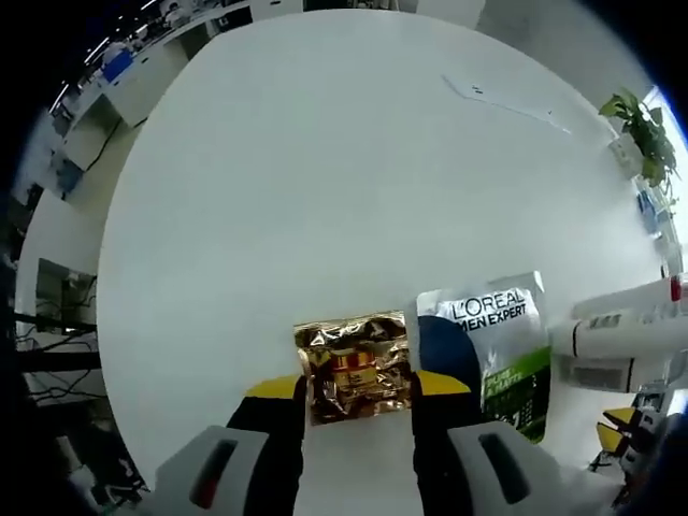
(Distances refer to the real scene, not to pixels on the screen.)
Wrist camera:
Measured point to point, the point at (389, 409) and the point at (309, 366) are 2in apart.
Measured point to point, the point at (444, 321) and the point at (213, 153) are 9in apart.
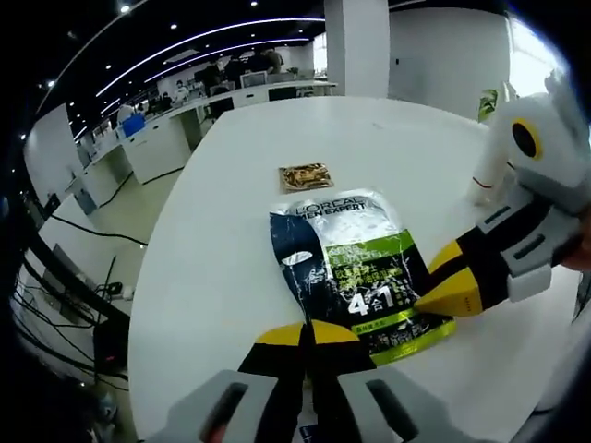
Measured point to point, the point at (314, 88) and the point at (195, 285) are 109in apart.
Measured point to point, the point at (283, 81) and the point at (228, 113) are 94in apart.
